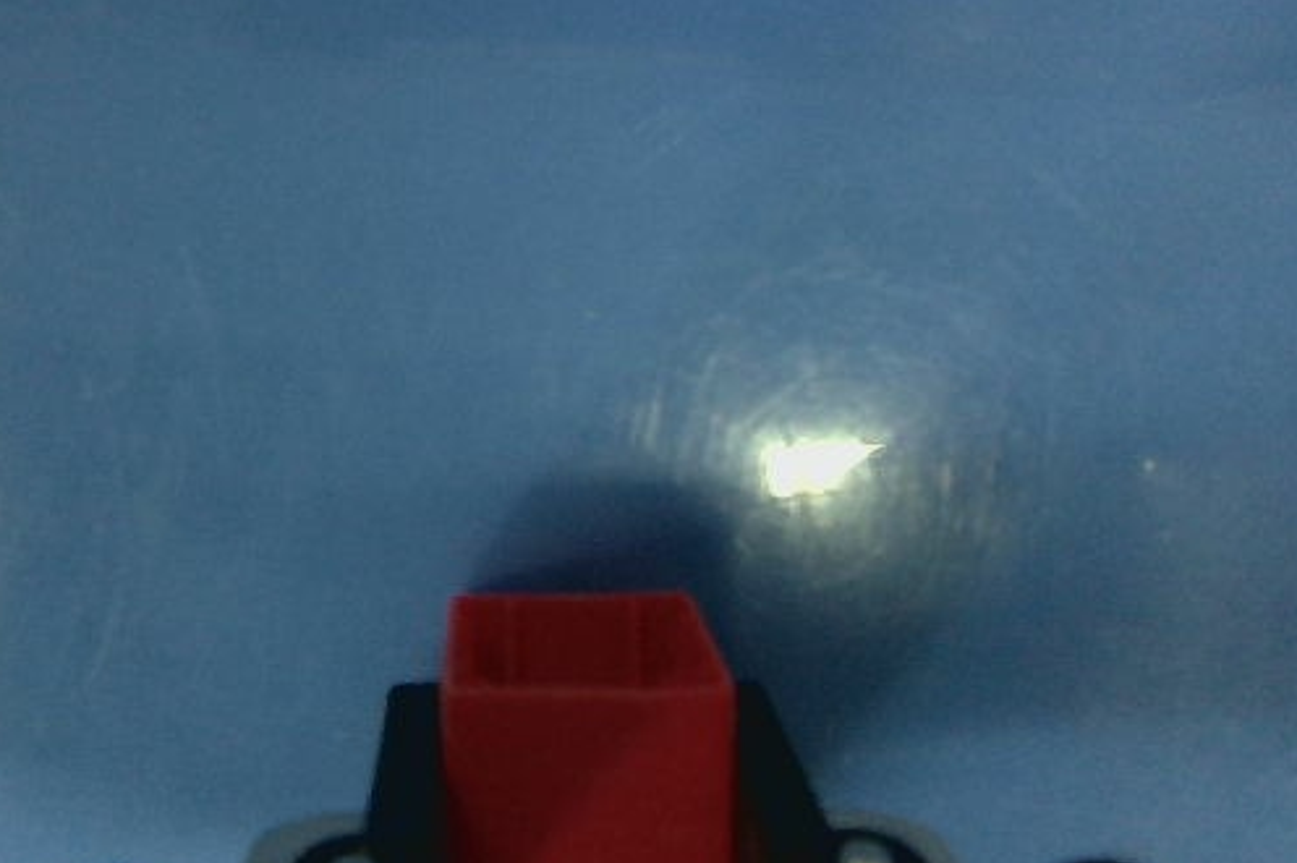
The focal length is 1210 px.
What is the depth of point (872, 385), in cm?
16.4
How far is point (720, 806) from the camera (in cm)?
13.3
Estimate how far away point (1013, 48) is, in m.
0.161
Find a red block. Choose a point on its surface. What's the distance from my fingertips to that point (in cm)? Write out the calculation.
Where the fingertips would meet: pixel (589, 748), depth ≈ 16.0 cm
Red block: pixel (584, 702), depth ≈ 13.2 cm
Forward = object depth − fingertip depth = 13.2 − 16.0 = -2.8 cm
Right of the fingertips ≈ -0.3 cm
Down from the fingertips ≈ -1.5 cm
Total distance = √(forward² + right² + down²) = √((-2.8)² + (-0.3)² + (-1.5)²) = 3.2 cm
